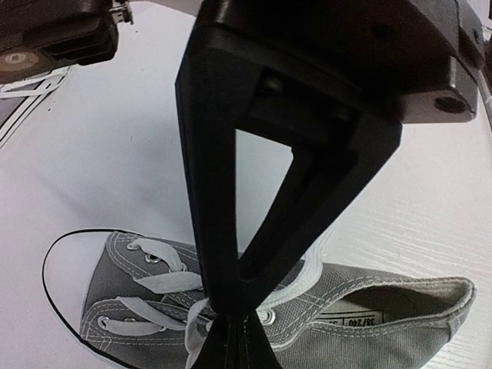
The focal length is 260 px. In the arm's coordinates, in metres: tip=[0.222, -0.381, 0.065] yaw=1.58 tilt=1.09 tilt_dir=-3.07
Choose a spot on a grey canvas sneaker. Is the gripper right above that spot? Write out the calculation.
Grey canvas sneaker: at (124, 290)
Spot straight below the gripper: (240, 312)
Error right in the picture ≈ -0.064 m
Error up in the picture ≈ 0.011 m
Picture right, in the arm's axes = (cos(yaw), sin(yaw)) = (cos(1.58), sin(1.58)) = (-0.009, 1.000)
Picture up, in the arm's axes = (-sin(yaw), cos(yaw)) = (-1.000, -0.009)
Move = error right × picture right + error up × picture up = -0.064 × (-0.009, 1.000) + 0.011 × (-1.000, -0.009) = (-0.010, -0.064) m
Target = tip + move = (0.222, -0.381) + (-0.010, -0.064) = (0.212, -0.445) m
Distance to move = √((-0.010)² + (-0.064)²) = 0.065 m
Lined up (within 0.02 m)? 0.065 ≥ 0.02, so no
